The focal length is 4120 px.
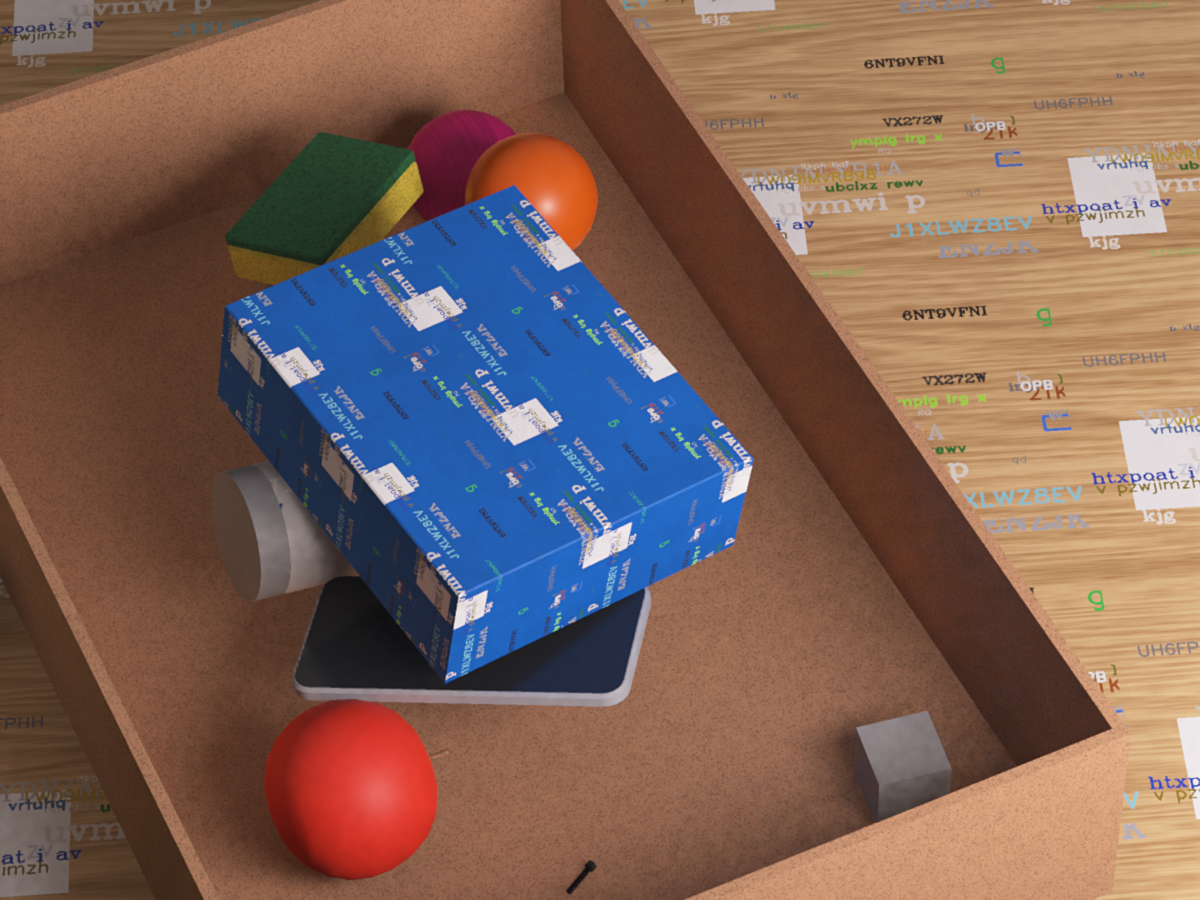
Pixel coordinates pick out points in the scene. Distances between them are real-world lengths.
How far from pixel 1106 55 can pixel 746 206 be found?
1.076 feet

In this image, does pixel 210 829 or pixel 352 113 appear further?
pixel 352 113

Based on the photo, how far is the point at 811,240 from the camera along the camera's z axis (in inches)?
85.87

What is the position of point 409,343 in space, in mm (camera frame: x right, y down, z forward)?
(-88, -49, 1903)

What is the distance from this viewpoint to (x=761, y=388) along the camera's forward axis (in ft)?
6.916

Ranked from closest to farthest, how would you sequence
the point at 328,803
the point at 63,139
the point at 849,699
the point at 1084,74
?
the point at 328,803
the point at 849,699
the point at 63,139
the point at 1084,74

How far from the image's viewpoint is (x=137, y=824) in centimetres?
188.0

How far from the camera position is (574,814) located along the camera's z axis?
76.09 inches

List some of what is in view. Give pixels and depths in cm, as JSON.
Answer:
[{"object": "bolt", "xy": [583, 874], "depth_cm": 190.5}, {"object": "block", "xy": [900, 765], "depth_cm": 190.3}]

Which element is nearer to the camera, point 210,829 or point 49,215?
point 210,829

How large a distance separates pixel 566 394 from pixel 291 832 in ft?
0.776

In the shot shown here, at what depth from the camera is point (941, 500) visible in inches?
75.45

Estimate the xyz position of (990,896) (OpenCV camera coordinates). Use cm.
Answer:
(17.6, 20.1, 185.4)

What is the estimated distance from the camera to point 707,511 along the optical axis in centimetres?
189.5

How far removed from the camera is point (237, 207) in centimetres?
220.4

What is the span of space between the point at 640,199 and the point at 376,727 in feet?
1.421

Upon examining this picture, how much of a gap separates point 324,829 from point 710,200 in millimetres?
415

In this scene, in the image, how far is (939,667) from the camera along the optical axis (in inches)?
78.15
